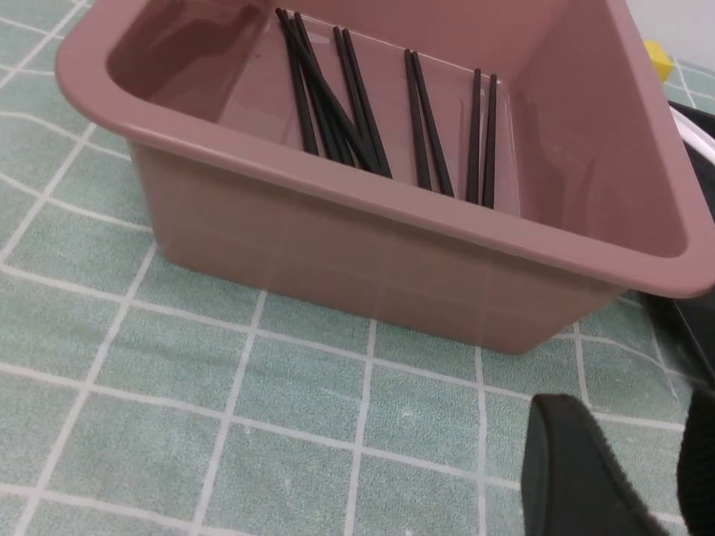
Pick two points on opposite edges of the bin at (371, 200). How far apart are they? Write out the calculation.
Physical size ≈ 20.9 cm
Edge pixels: (139, 177), (695, 177)
Size in pixels = 695 − 139 = 556 px
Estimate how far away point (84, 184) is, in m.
0.294
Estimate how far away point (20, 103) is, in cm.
31.9
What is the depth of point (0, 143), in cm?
29.7
